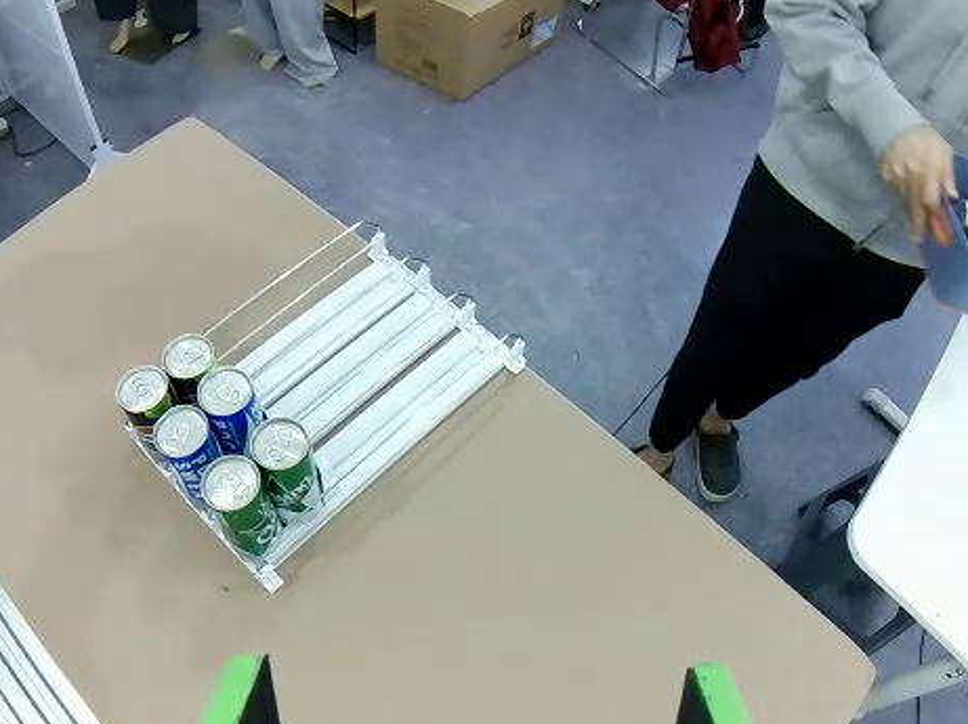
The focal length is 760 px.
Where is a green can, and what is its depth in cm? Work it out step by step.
Pixel: (229, 485)
Edges: (218, 518), (265, 495)
Apparent size = √((265 − 218)² + (518 − 495)²) = 52 px
True size ≈ 4.5 cm
Depth = focal length × true size ÷ apparent size = 760 × 4.5 ÷ 52 = 65.8 cm
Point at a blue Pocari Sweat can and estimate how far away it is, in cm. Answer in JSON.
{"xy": [183, 439], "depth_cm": 63.2}
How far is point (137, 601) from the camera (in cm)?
70.8
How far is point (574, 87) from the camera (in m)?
2.40
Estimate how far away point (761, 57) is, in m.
2.63
